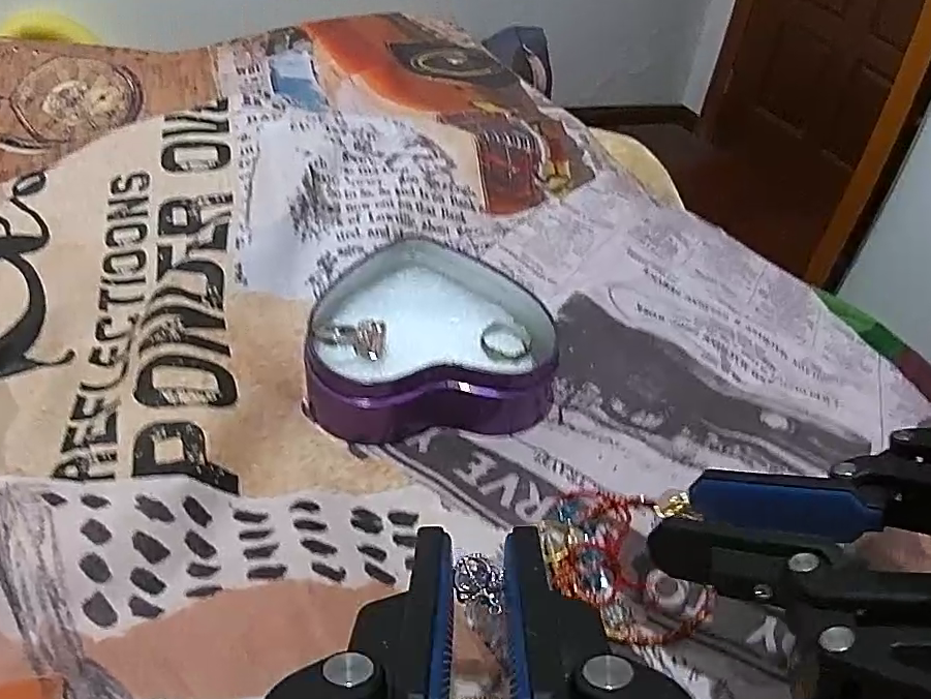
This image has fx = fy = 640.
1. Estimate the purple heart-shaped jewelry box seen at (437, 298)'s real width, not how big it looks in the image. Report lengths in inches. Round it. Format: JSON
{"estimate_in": 4}
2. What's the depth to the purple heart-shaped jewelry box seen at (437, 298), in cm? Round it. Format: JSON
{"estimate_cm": 28}
